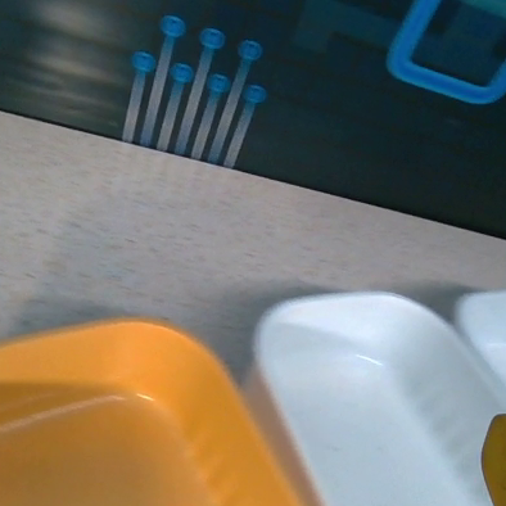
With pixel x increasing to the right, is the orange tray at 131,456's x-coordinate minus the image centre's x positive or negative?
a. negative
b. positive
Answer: a.
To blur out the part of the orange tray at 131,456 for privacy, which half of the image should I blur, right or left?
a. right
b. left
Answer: b.
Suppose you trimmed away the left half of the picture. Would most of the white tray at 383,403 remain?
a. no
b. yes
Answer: b.
